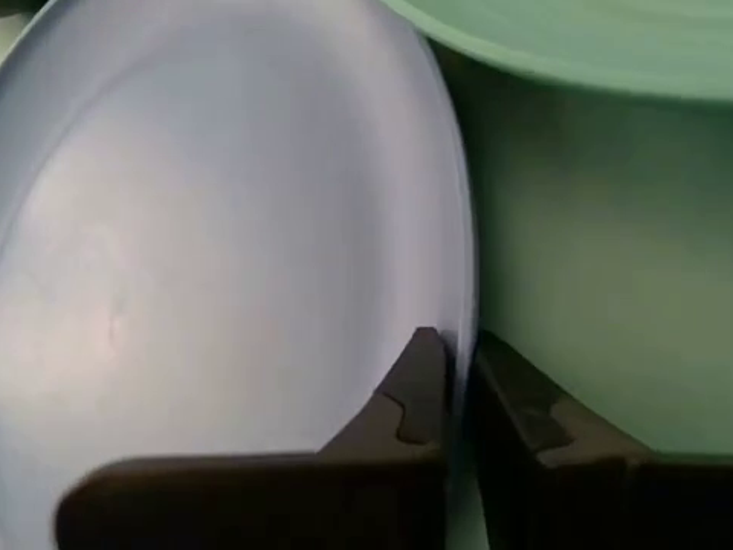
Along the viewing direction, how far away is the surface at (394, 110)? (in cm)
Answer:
12.6 cm
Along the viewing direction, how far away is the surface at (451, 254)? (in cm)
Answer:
11.0 cm
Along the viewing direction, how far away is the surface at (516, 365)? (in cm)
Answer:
8.3 cm
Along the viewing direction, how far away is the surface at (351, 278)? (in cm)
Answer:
13.1 cm
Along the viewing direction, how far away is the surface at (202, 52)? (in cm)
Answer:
17.8 cm
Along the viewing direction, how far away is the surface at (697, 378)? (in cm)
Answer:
8.6 cm
